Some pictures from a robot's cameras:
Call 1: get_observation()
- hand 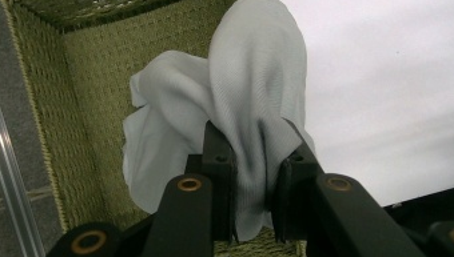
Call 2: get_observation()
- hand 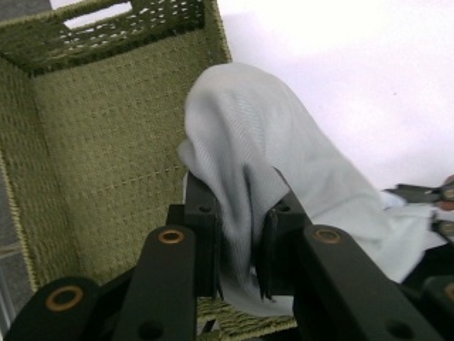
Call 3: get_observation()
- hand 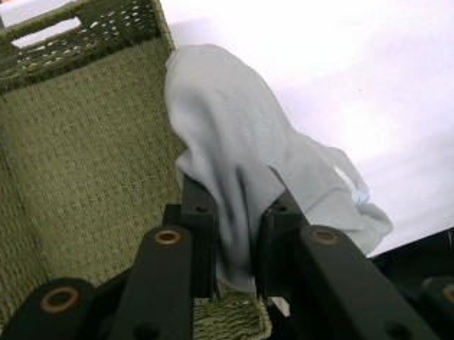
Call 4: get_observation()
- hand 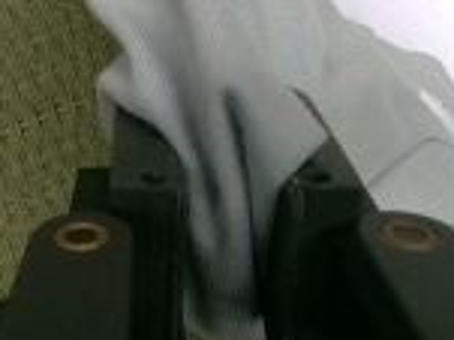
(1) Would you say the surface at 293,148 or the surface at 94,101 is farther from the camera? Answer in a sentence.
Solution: Measured from the camera, the farther of the surface at 293,148 and the surface at 94,101 is the surface at 94,101.
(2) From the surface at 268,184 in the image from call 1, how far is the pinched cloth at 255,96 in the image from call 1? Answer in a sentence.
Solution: The distance of the surface at 268,184 in the image from call 1 from the pinched cloth at 255,96 in the image from call 1 is about 28 mm.
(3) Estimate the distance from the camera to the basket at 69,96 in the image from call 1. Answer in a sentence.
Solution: Seen from the camera, the basket at 69,96 in the image from call 1 lies at a depth of 395 mm.
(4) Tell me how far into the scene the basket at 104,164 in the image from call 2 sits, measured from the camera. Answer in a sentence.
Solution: The basket at 104,164 in the image from call 2 is at a depth of 406 mm.
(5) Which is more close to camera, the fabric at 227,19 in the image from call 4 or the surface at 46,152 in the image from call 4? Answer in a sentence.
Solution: When the fabric at 227,19 in the image from call 4 and the surface at 46,152 in the image from call 4 are compared by distance to the camera, the closer is the fabric at 227,19 in the image from call 4.
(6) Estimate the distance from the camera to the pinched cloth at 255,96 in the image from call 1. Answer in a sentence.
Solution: The camera sees the pinched cloth at 255,96 in the image from call 1 at a depth of 93 mm.
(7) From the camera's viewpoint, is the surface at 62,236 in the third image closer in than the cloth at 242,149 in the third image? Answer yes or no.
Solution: No.
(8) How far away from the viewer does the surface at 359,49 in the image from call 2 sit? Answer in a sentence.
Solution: From the lens, the surface at 359,49 in the image from call 2 is about 440 mm away.
